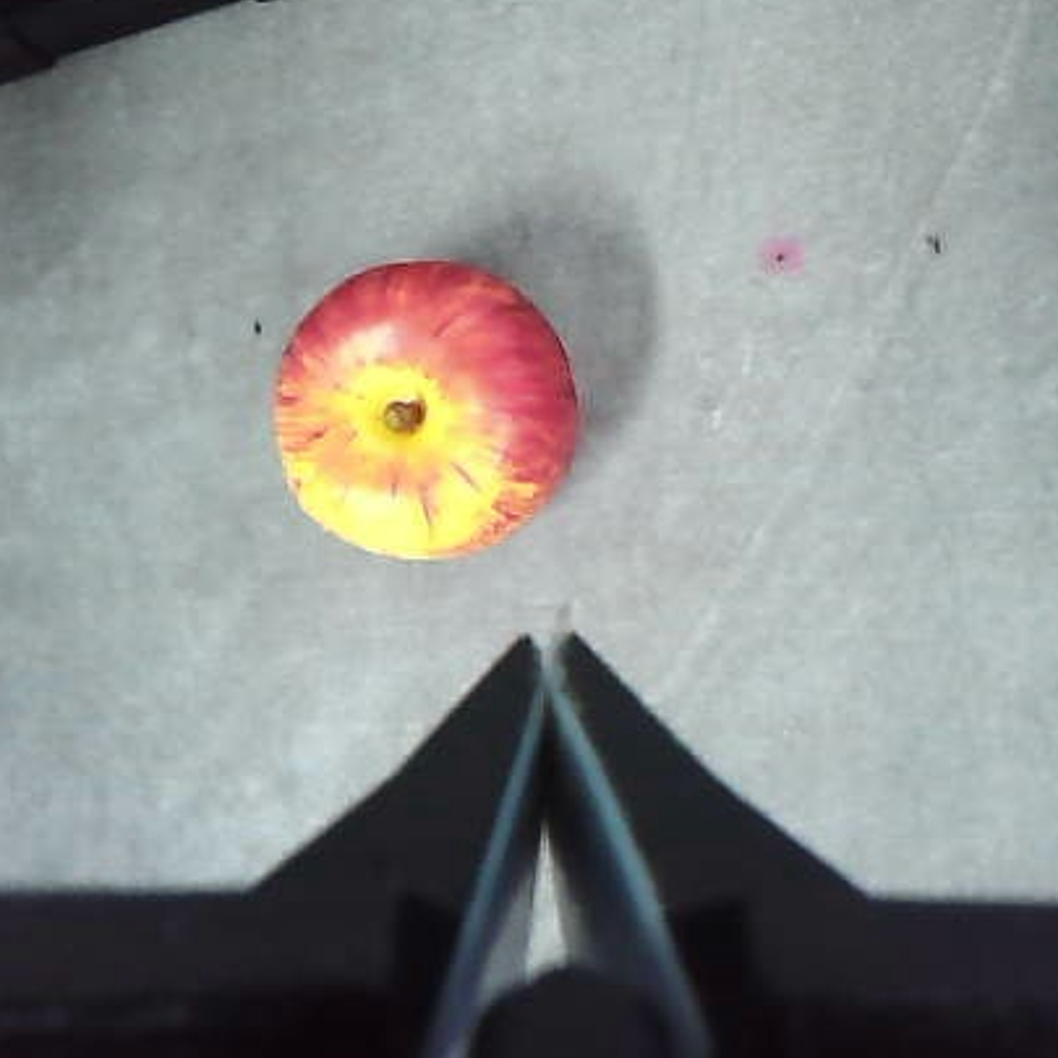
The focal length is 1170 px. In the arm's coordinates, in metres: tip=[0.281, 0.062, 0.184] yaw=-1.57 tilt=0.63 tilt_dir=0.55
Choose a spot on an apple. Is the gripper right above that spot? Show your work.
Apple: pixel (424, 406)
Going straight down, the gripper lands at: (796, 646)
Error right in the picture ≈ -0.076 m
Error up in the picture ≈ 0.055 m
Picture right, in the arm's axes = (cos(yaw), sin(yaw)) = (cos(-1.57), sin(-1.57)) = (0.001, -1.000)
Picture up, in the arm's axes = (-sin(yaw), cos(yaw)) = (1.000, 0.001)
Move = error right × picture right + error up × picture up = -0.076 × (0.001, -1.000) + 0.055 × (1.000, 0.001) = (0.055, 0.076) m
New position = tip + move = (0.281, 0.062) + (0.055, 0.076) = (0.336, 0.138) m
Distance to move = √(0.055² + 0.076²) = 0.094 m
Lined up (within 0.02 m)? 0.094 ≥ 0.02, so no
